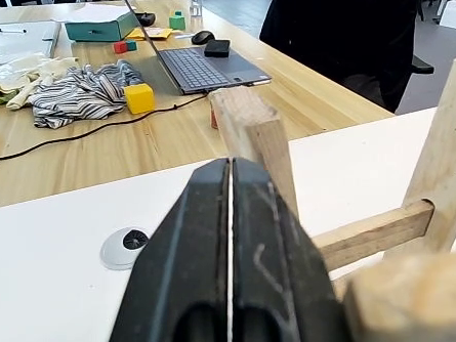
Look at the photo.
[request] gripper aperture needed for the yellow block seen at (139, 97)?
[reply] 2.1 inches
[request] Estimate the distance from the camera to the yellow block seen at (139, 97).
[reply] 25.1 inches
